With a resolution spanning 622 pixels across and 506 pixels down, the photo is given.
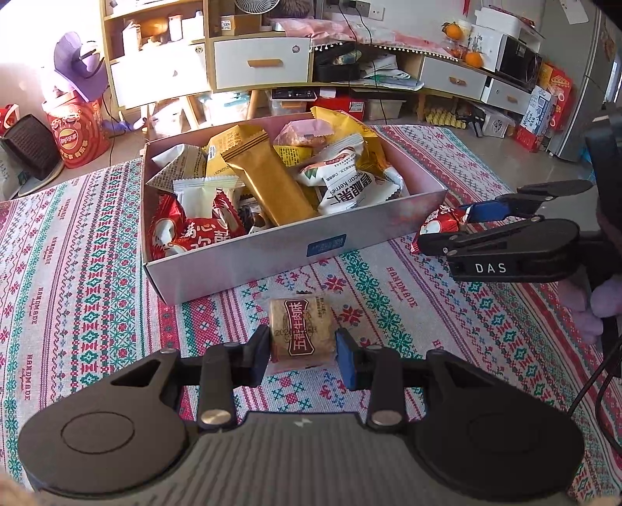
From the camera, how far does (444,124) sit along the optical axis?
1325 millimetres

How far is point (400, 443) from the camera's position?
51mm

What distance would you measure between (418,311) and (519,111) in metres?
1.950

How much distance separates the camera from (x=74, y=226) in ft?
0.798

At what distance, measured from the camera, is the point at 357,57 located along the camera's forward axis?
0.917 metres

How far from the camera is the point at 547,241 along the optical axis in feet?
0.367

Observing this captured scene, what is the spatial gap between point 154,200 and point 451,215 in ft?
0.827

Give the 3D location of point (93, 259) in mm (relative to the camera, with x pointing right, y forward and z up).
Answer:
(-194, 218, 7)

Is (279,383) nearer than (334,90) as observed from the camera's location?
Yes

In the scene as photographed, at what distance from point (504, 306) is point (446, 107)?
63.44 inches

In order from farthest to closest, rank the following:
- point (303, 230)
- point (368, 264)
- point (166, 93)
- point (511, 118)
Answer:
point (511, 118) > point (166, 93) > point (368, 264) > point (303, 230)

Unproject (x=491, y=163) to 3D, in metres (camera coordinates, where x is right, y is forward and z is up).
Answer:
(0.955, 1.167, 0.520)

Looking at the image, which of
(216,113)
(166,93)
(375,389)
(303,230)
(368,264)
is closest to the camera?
(375,389)

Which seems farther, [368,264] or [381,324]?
[368,264]

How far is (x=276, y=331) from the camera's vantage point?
0.148 meters

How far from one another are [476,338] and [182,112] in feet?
4.022

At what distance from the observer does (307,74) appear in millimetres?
961

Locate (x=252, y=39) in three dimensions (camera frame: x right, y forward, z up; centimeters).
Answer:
(-17.6, 79.2, 81.1)

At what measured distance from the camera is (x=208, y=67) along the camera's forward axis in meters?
0.832

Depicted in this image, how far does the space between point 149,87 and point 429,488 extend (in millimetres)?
1200

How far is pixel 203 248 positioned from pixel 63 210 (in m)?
0.254

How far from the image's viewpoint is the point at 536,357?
169 mm
